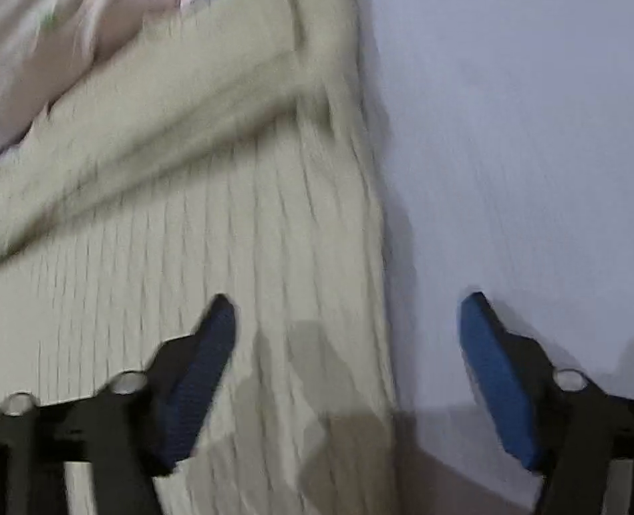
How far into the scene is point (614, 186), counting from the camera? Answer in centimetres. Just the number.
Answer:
9.4
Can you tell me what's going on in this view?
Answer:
A gripper with two open fingers is held over a cream ribbed cloth that is folded near the top. The cloth lies beside a plain pale lavender surface, and something pale pink shows in the upper left corner. The gripper casts shadows at the bottom of the view.
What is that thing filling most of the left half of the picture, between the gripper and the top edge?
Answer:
It is a piece of cream-coloured ribbed fabric, partly folded over near the top.
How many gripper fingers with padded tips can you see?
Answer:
Two fingers
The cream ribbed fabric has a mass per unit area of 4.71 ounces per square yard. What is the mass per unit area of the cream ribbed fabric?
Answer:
The cream ribbed fabric has a mass per unit area of 4.71 ounces per square yard.
